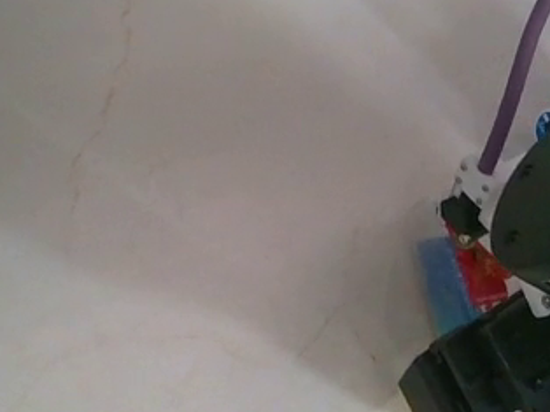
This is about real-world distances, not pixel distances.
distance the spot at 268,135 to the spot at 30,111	13.6 cm
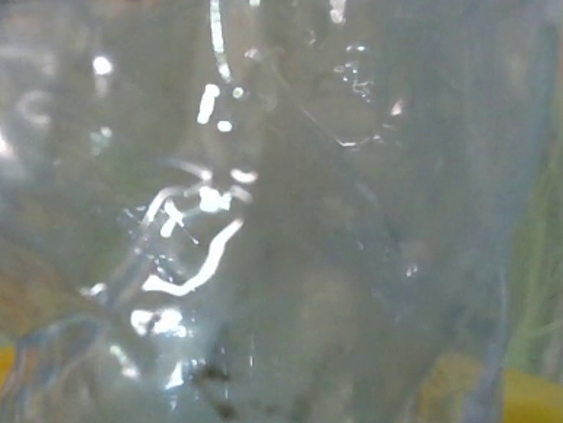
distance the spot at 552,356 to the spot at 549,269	2.7 cm
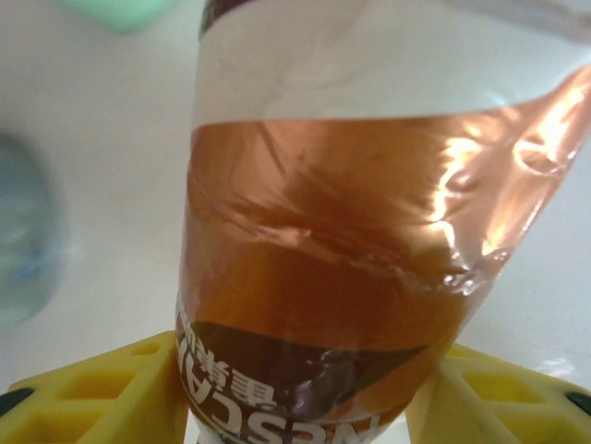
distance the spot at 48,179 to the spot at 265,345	39.8 cm
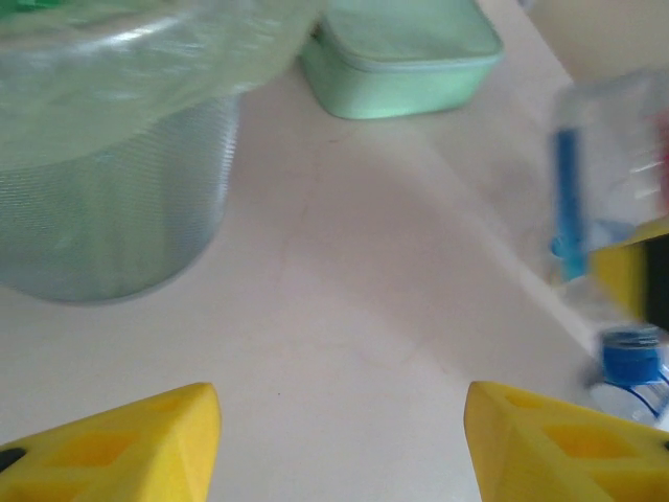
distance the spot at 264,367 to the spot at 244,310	5.5 cm
